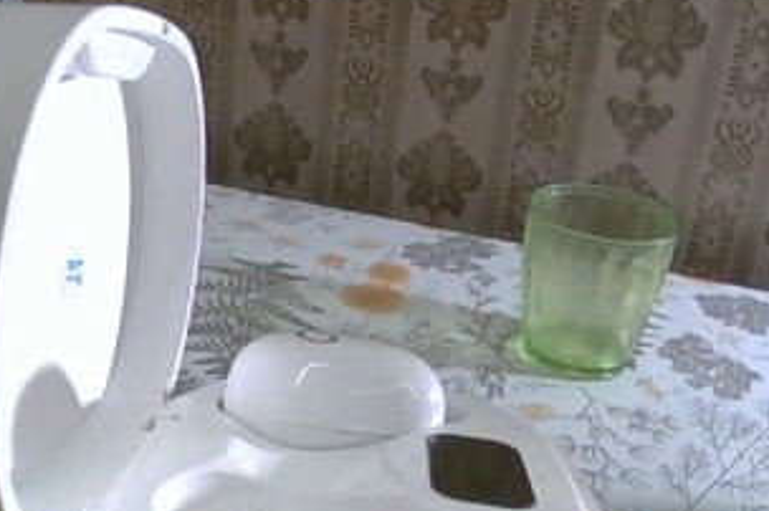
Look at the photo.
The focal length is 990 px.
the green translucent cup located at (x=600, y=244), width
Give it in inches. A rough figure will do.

approx. 3 in

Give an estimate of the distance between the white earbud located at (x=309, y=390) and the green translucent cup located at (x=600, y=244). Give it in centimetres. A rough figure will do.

approx. 44 cm

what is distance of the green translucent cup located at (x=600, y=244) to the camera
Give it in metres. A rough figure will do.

approx. 0.51 m

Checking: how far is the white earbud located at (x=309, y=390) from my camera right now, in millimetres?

approx. 89 mm

